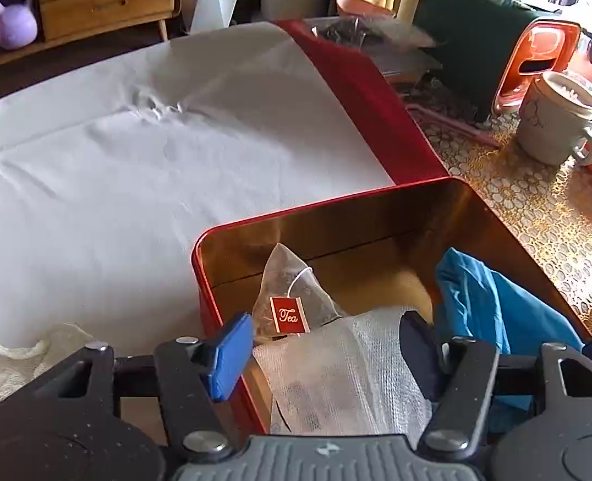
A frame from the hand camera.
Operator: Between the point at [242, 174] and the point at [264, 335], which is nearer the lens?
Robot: The point at [264, 335]
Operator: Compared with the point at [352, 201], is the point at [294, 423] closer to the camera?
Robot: Yes
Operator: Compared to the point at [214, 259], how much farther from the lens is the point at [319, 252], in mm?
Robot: 45 mm
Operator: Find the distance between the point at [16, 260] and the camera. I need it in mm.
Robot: 255 mm
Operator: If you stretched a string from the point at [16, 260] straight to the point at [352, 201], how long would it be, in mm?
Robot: 245 mm
